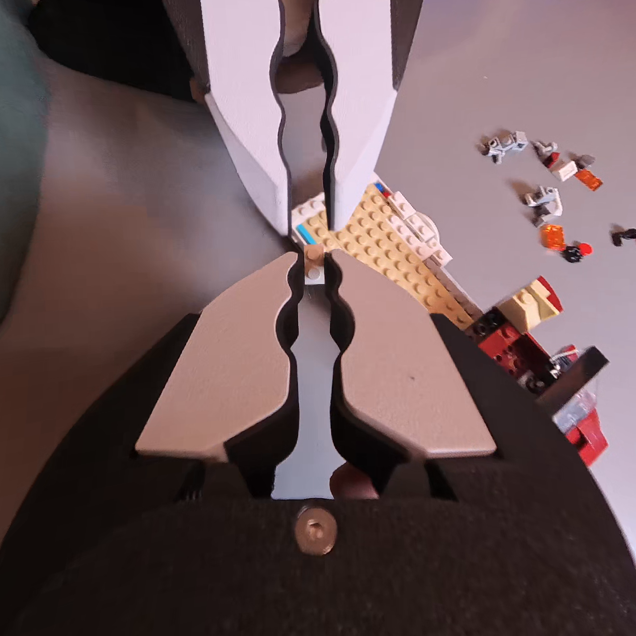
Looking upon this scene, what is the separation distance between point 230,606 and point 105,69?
31.1 cm

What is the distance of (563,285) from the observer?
220mm

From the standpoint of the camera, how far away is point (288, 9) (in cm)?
13.2

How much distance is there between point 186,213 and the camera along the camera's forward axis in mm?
215

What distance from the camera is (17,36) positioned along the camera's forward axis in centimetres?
21.1

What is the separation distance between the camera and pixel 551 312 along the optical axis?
0.502 ft

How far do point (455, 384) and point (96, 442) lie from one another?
70 mm

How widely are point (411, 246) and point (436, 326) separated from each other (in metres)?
0.117

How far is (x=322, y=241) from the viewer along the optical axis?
0.195m

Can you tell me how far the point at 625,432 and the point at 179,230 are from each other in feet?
0.888

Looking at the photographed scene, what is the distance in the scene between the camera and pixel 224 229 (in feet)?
0.704

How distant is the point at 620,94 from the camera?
0.269 m

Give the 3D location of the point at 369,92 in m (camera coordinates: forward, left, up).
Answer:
(0.122, -0.019, 0.083)

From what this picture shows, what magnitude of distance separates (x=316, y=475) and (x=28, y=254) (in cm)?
20.0

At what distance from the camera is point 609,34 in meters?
0.289

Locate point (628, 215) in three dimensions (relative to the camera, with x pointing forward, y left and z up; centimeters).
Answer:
(23.7, -21.0, 7.2)

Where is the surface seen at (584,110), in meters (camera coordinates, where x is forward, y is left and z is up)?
(0.262, -0.206, 0.163)

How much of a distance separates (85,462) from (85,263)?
0.176 metres

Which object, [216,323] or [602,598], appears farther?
[216,323]
